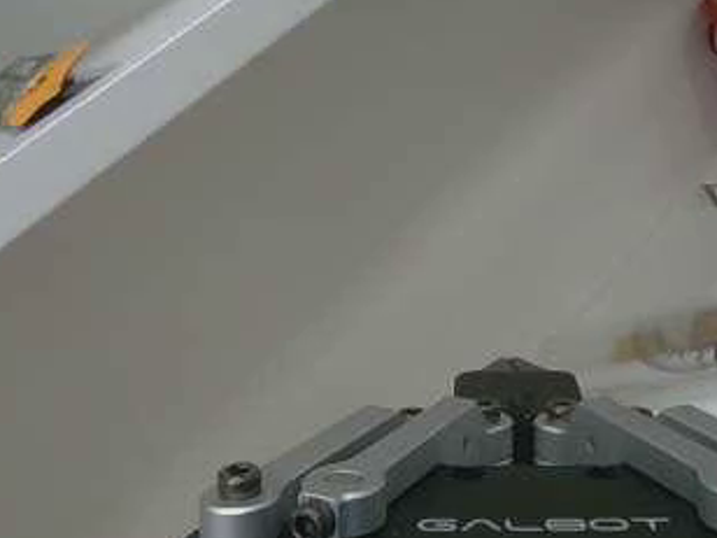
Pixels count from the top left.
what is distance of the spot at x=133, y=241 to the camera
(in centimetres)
49.2cm

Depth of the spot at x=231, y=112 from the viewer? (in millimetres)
512mm

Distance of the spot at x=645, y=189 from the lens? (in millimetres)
687mm

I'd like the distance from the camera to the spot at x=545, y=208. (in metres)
0.637m

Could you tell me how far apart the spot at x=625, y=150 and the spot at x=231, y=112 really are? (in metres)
0.315m

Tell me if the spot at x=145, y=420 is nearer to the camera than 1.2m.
Yes

